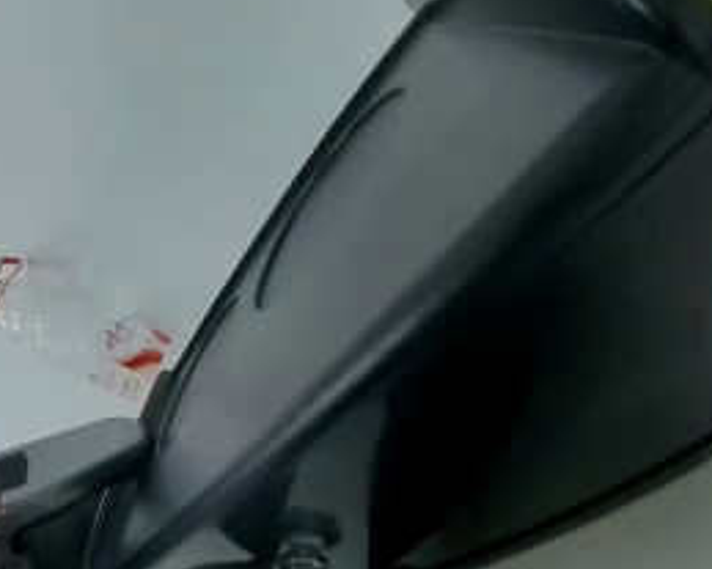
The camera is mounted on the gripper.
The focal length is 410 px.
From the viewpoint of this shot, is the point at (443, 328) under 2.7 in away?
yes
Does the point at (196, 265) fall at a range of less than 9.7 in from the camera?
no
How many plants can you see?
none
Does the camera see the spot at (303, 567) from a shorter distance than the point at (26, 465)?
yes
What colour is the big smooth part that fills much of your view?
It is dark grey.
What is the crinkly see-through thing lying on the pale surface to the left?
clear plastic packaging
